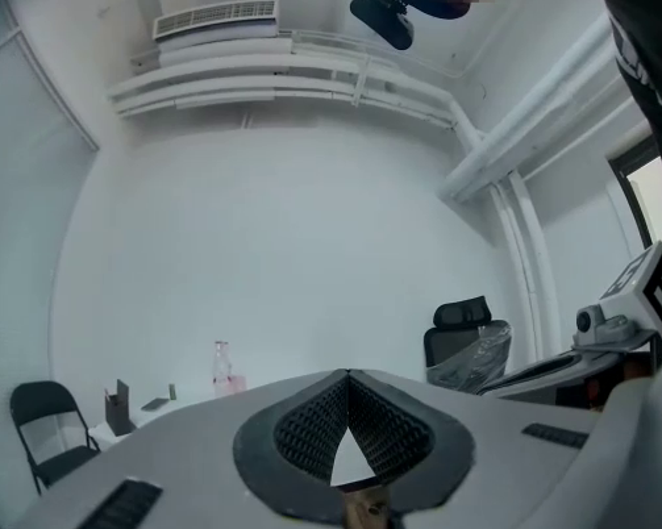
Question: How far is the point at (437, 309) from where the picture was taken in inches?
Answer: 44.2

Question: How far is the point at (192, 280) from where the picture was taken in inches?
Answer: 41.2

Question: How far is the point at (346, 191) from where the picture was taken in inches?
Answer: 54.1

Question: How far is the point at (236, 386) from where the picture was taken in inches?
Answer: 34.7

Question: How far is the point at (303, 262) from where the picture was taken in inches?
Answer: 46.3

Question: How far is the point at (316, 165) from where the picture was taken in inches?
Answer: 55.4

